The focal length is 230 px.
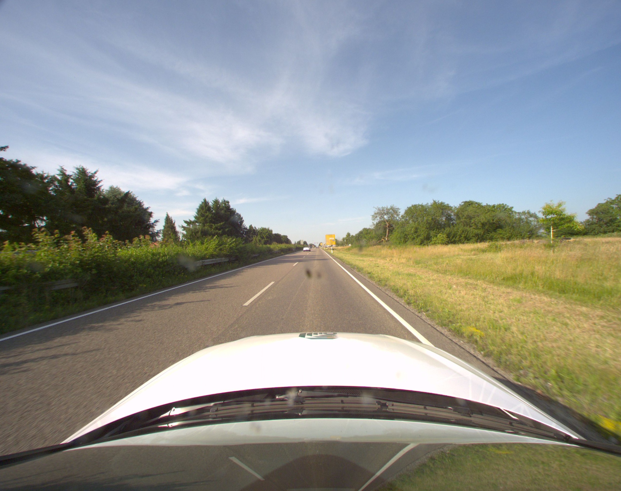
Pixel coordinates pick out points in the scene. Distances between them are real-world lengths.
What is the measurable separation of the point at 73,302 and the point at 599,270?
626 inches

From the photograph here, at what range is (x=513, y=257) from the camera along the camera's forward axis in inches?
412

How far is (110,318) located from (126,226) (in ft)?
113

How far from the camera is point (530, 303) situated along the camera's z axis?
19.8 ft

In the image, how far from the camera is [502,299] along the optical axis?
20.8 ft

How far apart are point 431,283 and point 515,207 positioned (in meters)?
79.6

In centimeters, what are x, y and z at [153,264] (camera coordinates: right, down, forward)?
(-651, 79, 936)

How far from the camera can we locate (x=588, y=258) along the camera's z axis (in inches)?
370

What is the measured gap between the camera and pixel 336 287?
8.44 m

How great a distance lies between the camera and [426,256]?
19.9 meters

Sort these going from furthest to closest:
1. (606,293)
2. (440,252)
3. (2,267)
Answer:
(440,252), (606,293), (2,267)

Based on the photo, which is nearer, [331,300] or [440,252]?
[331,300]

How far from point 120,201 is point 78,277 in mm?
31965

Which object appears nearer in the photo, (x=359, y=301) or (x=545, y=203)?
(x=359, y=301)

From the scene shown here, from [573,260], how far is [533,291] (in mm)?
3815

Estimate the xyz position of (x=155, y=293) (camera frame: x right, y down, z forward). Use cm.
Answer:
(-537, 165, 784)

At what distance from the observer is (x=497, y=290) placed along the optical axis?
7.37 meters

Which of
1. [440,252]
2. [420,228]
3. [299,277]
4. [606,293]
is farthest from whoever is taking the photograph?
[420,228]

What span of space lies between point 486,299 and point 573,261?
563 centimetres

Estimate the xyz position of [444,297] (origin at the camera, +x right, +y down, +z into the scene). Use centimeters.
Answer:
(356, 144, 640)

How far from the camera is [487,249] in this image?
23136 mm

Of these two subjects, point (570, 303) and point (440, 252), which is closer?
point (570, 303)

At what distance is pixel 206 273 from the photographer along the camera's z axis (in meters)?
12.7
